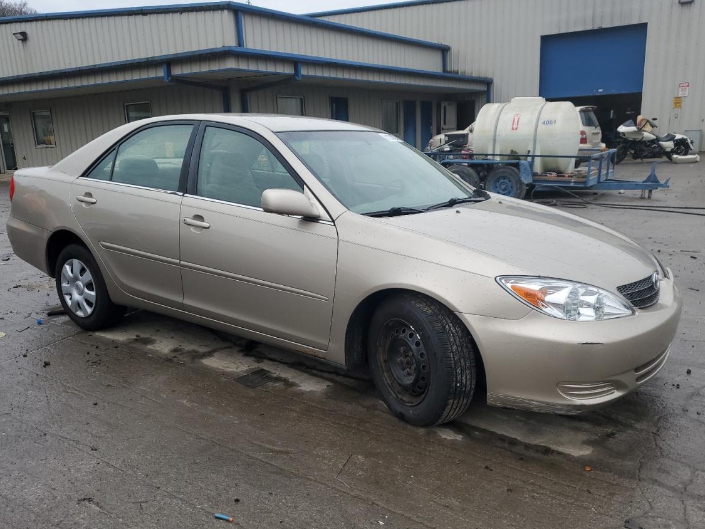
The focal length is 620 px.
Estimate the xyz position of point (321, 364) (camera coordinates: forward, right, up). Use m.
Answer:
(4.29, -0.21, -0.69)

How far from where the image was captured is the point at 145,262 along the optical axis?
4.36 metres

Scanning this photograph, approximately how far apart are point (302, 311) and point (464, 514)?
4.83 ft

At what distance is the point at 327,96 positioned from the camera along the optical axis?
20.4 m

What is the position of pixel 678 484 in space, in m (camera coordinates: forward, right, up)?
(2.85, 1.49, -1.01)

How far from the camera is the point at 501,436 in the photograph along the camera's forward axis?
3.32 metres

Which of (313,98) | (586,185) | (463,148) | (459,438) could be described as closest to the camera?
(459,438)

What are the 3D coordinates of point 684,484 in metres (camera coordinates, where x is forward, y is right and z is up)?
(2.85, 1.52, -1.01)

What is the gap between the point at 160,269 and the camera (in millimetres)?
4295

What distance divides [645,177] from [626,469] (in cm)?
1669

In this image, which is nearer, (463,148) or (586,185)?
(586,185)

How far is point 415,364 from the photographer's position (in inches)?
129

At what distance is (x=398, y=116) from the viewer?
24333mm

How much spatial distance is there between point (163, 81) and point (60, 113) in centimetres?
795

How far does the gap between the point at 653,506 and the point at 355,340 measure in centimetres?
165

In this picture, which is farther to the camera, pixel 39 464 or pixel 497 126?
pixel 497 126

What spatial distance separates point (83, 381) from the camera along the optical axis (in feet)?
13.2

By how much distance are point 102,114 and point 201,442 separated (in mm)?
19377

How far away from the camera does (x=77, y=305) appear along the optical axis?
4.95m

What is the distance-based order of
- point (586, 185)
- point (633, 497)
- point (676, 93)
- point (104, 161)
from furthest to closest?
1. point (676, 93)
2. point (586, 185)
3. point (104, 161)
4. point (633, 497)

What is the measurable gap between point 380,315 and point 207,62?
12266mm

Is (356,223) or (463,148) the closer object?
(356,223)

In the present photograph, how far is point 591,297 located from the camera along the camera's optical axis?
302cm
